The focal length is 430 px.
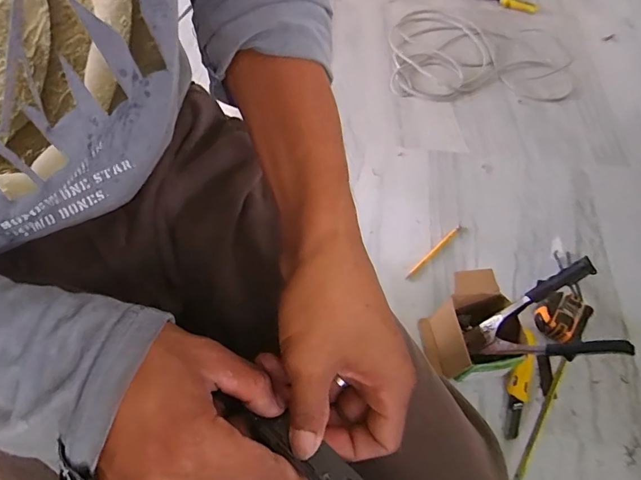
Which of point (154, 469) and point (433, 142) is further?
point (433, 142)

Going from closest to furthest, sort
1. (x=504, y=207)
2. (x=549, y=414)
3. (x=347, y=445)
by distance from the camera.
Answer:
(x=347, y=445)
(x=549, y=414)
(x=504, y=207)

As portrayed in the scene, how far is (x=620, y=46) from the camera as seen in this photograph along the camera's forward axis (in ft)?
4.856

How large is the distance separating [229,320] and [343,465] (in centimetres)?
11.4

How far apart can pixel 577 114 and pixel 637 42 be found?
1.885 feet

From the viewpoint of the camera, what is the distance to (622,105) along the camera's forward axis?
4.566 ft

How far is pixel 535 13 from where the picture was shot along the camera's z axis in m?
1.436

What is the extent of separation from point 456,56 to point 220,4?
1.199 meters

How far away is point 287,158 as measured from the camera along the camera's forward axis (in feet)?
0.775

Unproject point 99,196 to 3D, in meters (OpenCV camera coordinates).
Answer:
(-0.147, -0.029, 0.274)

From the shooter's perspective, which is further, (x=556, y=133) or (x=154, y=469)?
(x=556, y=133)

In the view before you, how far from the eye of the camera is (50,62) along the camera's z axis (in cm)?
18.6

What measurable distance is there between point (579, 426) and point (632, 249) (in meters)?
0.438

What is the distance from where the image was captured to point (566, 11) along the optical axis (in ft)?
4.905

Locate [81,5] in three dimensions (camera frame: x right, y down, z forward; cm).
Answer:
(-10.6, -10.4, 18.2)

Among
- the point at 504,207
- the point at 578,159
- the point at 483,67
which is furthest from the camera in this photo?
the point at 483,67

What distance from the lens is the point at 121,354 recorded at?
18.7cm

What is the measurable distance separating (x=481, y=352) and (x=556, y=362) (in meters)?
0.151

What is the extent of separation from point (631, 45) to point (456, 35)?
2.064ft

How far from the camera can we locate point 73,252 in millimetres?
287

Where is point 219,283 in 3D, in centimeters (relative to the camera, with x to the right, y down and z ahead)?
(-7.2, 3.1, 29.9)

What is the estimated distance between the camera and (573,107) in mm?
1220

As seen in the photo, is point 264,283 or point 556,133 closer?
point 264,283
